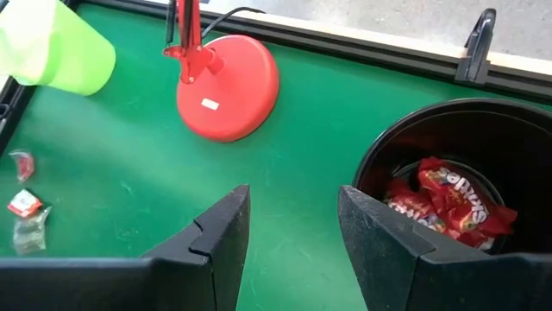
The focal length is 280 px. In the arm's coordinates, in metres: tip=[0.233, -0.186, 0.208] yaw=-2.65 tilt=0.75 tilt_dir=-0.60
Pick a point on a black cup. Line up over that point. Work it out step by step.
Black cup: pixel (448, 137)
Going straight down, the gripper lands at: (363, 223)
Gap right in the image ≈ 0.080 m
Gap up in the image ≈ 0.067 m
Image right, in the arm's axes = (cos(yaw), sin(yaw)) = (cos(-2.65), sin(-2.65)) = (-0.882, -0.472)
Image up, in the arm's axes = (-sin(yaw), cos(yaw)) = (0.472, -0.882)
Move = gap right × image right + gap up × image up = 0.080 × (-0.882, -0.472) + 0.067 × (0.472, -0.882) = (-0.039, -0.097) m
Target = tip + move = (0.233, -0.186) + (-0.039, -0.097) = (0.194, -0.283) m
Length of the move = √((-0.039)² + (-0.097)²) = 0.105 m
Lined up before moving (within 0.02 m)? 0.105 ≥ 0.02, so no
